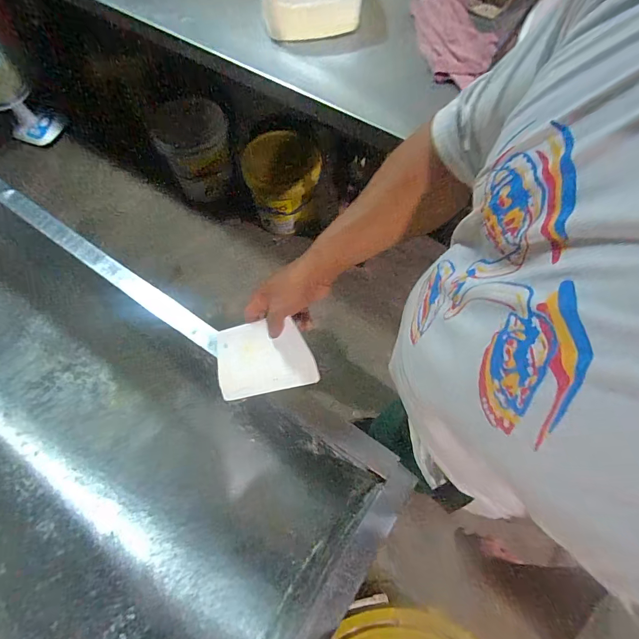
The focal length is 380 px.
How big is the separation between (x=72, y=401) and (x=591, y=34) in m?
1.03

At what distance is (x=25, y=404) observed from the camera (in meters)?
0.84

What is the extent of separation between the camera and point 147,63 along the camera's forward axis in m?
1.18

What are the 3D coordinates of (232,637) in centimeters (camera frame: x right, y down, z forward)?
(-16.1, 57.9, 68.6)

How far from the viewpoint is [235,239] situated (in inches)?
60.54

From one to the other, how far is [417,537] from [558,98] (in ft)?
3.76

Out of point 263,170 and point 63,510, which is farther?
point 263,170

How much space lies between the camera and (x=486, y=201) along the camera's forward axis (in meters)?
0.27

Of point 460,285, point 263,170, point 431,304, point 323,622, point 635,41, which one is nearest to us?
point 635,41

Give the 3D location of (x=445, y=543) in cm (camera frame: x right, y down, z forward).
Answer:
(34.6, 62.3, 107.2)

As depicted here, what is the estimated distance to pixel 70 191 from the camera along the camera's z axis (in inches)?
66.39

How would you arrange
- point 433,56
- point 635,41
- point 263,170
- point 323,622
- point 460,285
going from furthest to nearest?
point 263,170 > point 433,56 > point 323,622 > point 460,285 > point 635,41

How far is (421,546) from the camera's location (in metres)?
1.07

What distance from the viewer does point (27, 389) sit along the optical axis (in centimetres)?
85.9

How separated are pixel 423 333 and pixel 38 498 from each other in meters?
0.83

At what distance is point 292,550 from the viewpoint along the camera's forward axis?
77.2 centimetres

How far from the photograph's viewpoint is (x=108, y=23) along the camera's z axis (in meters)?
1.05

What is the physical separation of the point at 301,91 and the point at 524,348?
0.82 meters

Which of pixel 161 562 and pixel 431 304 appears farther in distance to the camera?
pixel 161 562

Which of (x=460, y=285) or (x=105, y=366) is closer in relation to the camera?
(x=460, y=285)

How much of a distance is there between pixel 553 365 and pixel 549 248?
0.07m

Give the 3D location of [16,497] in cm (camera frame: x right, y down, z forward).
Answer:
(-59.2, 34.7, 71.0)

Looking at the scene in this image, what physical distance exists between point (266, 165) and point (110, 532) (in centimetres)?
111.4
